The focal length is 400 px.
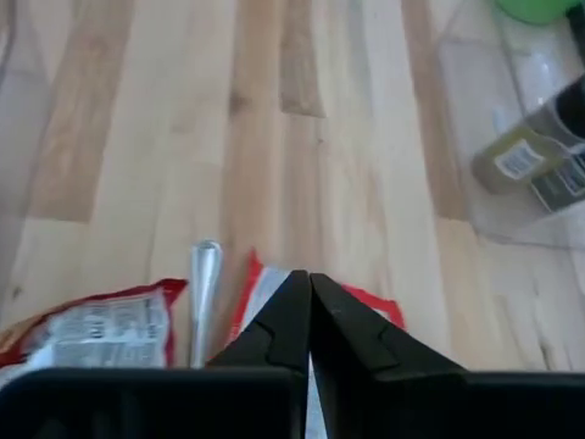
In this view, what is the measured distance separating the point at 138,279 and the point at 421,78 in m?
0.32

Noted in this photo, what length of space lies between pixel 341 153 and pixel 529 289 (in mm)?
191

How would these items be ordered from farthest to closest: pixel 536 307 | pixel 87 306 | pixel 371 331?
pixel 536 307 > pixel 87 306 > pixel 371 331

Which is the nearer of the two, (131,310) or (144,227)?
(131,310)

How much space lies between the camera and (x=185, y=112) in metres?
0.31

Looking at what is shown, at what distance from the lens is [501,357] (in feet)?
0.99

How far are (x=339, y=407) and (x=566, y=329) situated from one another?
1.099 feet

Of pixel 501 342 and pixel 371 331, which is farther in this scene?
pixel 501 342

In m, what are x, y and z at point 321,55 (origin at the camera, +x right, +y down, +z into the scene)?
(0.026, -0.154, 0.374)

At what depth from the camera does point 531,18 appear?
1.521 feet

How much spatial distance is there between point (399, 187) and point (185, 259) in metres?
0.18

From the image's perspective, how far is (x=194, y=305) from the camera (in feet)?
0.85

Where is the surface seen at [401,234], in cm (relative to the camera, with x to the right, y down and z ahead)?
(8.7, 1.2, 32.2)

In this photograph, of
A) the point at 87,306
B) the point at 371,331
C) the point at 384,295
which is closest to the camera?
the point at 371,331

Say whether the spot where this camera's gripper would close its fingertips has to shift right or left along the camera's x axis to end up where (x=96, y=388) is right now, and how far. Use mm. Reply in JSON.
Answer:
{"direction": "left", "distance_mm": 22}

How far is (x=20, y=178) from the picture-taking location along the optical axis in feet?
0.85

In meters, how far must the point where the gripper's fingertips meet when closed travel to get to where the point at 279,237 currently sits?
0.18

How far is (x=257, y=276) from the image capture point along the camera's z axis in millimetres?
249

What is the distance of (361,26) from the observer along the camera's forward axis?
1.323ft

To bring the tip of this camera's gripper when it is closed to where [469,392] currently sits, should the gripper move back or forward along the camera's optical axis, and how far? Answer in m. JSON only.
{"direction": "back", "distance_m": 0.074}

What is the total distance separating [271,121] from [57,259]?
0.626 feet

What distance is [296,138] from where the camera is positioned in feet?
1.09

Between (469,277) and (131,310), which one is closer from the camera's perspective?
(131,310)

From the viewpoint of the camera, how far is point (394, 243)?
31.7cm

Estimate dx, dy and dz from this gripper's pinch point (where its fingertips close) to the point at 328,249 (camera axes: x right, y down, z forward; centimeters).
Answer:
(2.1, 0.4, 19.1)

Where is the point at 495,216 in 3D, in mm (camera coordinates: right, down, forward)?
(176, -3, 353)

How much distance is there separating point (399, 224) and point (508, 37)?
0.29 meters
